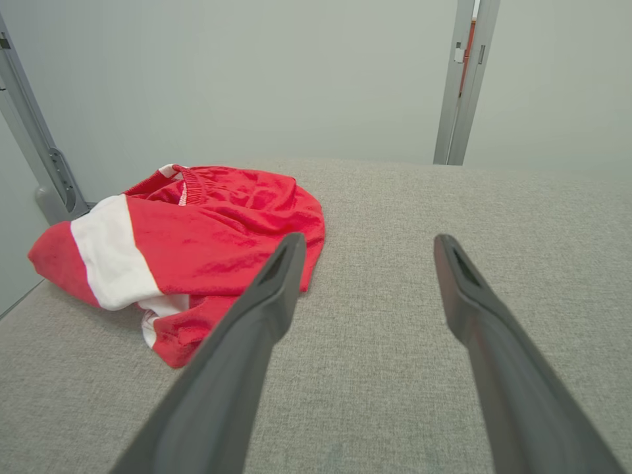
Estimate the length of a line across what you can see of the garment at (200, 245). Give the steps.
True span ~ 20.1 cm
Opposite edges: (100, 306), (298, 186)
Span in pixels = sqrt((298 - 100)**2 + (306 - 186)**2) = 232 px
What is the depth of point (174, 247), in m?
0.219
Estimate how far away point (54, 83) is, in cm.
73.0
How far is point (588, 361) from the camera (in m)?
0.200
